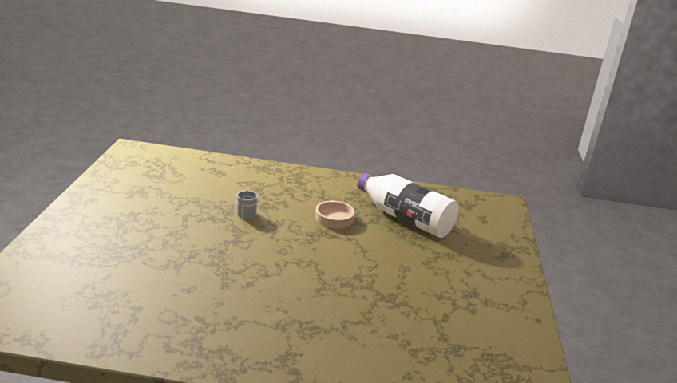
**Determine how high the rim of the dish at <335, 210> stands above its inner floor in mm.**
Approximately 13mm.

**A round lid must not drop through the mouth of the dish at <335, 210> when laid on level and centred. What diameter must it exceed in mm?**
Approximately 57mm.

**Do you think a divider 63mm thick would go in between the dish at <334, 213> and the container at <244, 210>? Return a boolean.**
True

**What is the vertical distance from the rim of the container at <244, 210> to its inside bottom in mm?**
Approximately 32mm.

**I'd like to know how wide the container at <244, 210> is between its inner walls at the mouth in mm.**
Approximately 31mm.

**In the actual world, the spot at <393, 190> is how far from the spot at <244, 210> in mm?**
Approximately 241mm.

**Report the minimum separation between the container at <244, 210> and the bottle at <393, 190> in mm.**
Approximately 179mm.

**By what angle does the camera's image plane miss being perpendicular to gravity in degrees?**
Approximately 63°.

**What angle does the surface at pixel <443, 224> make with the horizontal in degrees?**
Approximately 90°.

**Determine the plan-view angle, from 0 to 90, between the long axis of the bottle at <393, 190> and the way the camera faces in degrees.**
Approximately 53°.

